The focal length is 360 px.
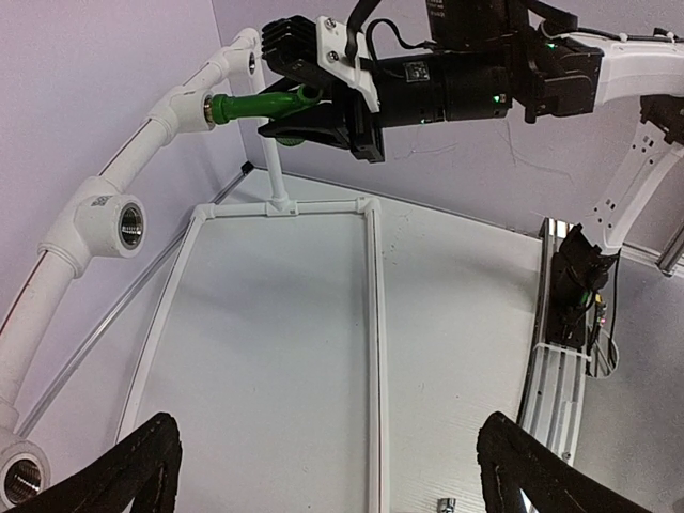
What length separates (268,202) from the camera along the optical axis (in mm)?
752

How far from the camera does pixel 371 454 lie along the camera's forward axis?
0.423 meters

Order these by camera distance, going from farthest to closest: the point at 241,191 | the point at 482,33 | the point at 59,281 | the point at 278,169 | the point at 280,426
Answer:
1. the point at 241,191
2. the point at 278,169
3. the point at 280,426
4. the point at 482,33
5. the point at 59,281

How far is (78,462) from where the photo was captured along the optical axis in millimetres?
415

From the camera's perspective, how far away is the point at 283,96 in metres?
0.273

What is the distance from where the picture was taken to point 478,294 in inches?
23.10

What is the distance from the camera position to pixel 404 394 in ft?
1.583

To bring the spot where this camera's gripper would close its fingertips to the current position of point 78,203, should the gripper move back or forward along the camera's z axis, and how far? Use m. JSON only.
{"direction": "forward", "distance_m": 0.090}

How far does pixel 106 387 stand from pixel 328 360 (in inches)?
15.28

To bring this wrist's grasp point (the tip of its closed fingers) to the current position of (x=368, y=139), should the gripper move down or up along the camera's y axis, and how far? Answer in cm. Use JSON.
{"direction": "up", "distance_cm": 13.2}

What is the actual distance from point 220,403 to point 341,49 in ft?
1.598

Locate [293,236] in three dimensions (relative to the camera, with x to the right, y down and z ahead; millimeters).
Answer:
(-78, -26, 718)

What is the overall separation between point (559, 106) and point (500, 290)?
0.418 meters

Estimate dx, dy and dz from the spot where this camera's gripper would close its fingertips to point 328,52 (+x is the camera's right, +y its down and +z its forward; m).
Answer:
(-0.003, -0.165, 0.095)

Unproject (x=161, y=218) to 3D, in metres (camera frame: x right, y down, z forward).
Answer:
(-0.365, -0.067, 0.719)

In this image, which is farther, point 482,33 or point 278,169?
point 278,169

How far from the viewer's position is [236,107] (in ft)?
0.935

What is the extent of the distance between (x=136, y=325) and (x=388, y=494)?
0.514 m

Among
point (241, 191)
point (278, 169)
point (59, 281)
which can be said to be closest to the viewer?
point (59, 281)

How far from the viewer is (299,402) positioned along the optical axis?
48.7cm

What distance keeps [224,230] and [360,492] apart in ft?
1.856

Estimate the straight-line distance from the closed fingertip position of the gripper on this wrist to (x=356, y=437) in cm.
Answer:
40.7

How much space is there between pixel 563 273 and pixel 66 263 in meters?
0.632

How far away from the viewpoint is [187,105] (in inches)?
11.23

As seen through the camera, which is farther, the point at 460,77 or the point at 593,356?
the point at 593,356

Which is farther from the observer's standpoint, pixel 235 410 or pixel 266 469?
pixel 235 410

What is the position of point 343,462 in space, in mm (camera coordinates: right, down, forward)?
(14, 278, 423)
